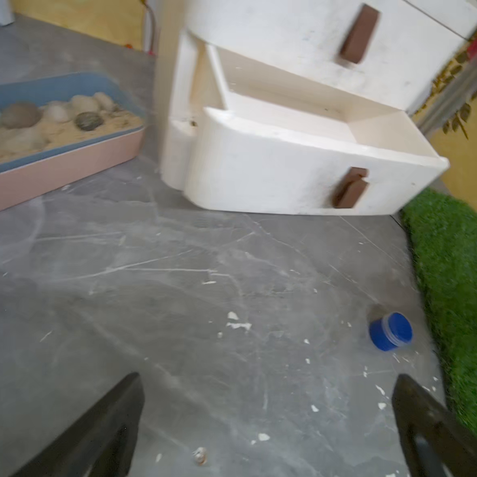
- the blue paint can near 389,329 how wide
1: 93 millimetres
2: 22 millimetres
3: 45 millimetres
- 3: 45 millimetres
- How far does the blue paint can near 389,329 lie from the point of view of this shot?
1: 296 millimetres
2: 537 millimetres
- 1: 296 millimetres
